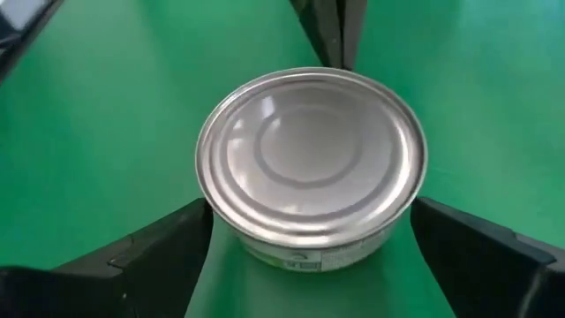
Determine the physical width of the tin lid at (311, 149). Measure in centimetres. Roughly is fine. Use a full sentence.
The breadth of the tin lid at (311, 149) is about 8 centimetres.
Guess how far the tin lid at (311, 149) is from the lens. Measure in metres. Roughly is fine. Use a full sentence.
The camera sees the tin lid at (311, 149) at a depth of 0.10 metres.
